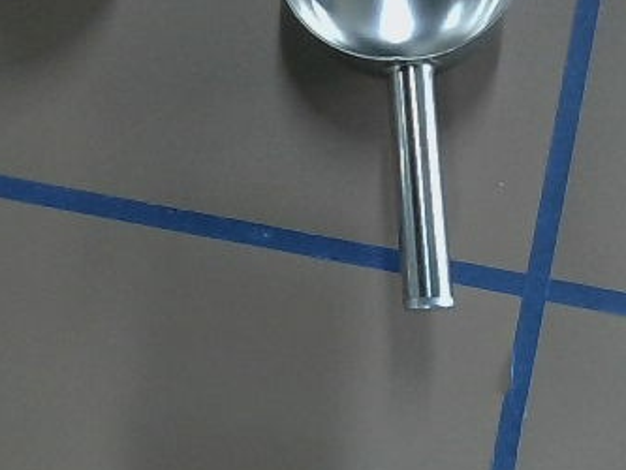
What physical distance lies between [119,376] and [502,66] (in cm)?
21.3

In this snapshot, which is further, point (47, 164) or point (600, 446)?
point (47, 164)

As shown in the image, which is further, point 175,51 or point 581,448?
point 175,51

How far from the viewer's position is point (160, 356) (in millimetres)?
383

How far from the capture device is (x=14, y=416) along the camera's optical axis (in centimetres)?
38.9

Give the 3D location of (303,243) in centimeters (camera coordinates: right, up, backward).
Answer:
(-0.4, -0.4, -37.8)

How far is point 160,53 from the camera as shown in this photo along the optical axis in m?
0.388

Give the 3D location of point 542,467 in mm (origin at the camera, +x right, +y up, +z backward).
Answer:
(97, -98, -364)

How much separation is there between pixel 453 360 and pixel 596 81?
136mm

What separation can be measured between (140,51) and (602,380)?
9.69 inches

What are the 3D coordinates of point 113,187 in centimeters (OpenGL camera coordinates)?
(-8.6, 2.1, -38.8)

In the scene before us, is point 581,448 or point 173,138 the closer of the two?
point 581,448

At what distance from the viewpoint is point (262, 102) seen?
0.382 m

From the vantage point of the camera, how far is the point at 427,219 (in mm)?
320

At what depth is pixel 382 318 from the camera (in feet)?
1.225

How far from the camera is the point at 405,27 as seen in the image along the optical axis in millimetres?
352

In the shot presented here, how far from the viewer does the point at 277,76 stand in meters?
0.382

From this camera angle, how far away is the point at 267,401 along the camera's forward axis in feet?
1.238

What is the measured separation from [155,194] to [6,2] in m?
0.109

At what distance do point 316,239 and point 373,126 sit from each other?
0.055 meters

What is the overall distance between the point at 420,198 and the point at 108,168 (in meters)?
0.146
